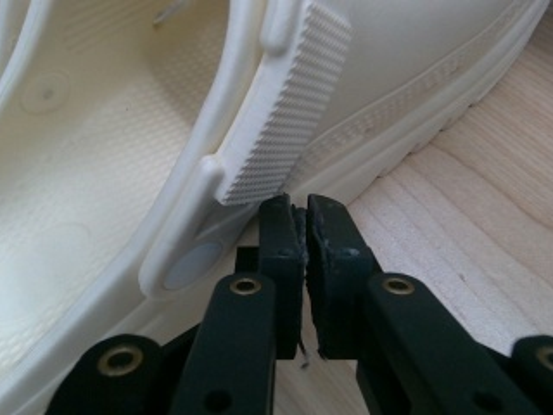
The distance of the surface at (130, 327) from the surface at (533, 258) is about 12 centimeters.
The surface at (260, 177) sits 7 centimeters from the camera.
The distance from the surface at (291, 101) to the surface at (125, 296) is 5 centimeters.
